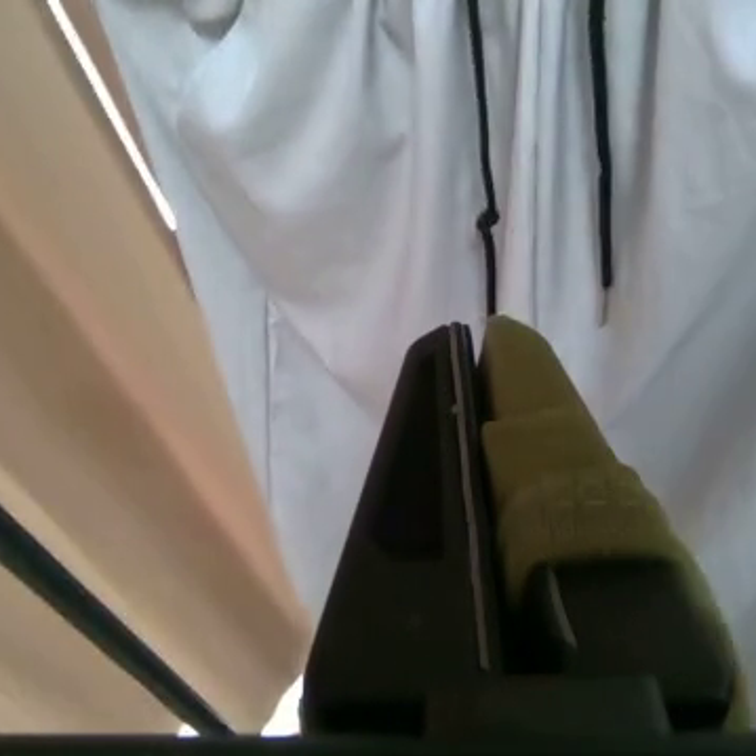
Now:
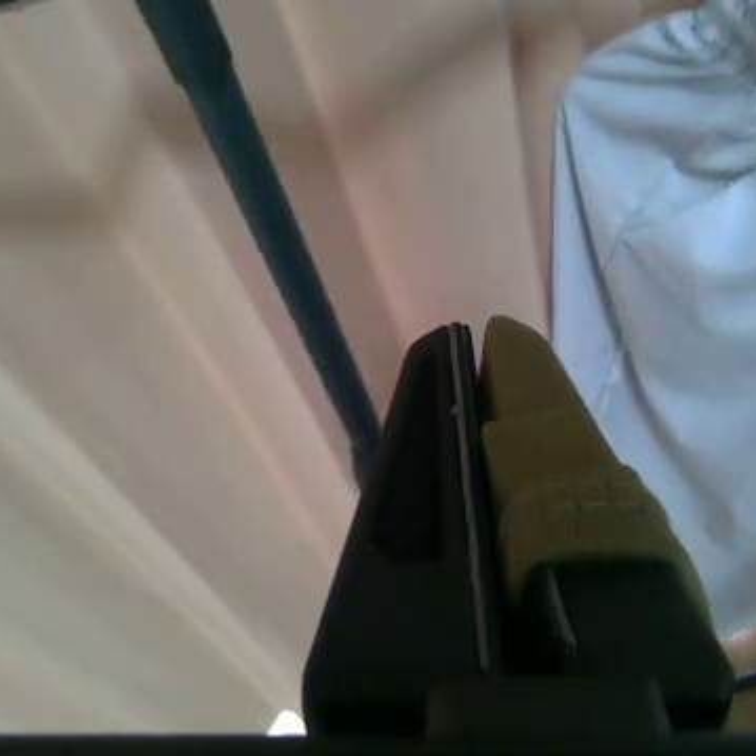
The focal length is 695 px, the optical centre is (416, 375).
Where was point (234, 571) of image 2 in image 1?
out of view
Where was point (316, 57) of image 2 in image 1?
out of view
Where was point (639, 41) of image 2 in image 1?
out of view
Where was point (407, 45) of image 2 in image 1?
out of view
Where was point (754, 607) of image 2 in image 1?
hidden
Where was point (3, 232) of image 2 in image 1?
out of view
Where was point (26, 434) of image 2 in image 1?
out of view
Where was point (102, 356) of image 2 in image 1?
out of view
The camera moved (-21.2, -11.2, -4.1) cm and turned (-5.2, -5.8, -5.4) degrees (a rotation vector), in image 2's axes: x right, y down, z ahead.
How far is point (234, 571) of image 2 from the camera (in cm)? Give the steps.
Same point in image 1: out of view, so can't triangulate
Estimated depth ≈ 74.8 cm
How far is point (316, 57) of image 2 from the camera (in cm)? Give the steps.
Same point in image 1: out of view, so can't triangulate
Estimated depth ≈ 44.8 cm
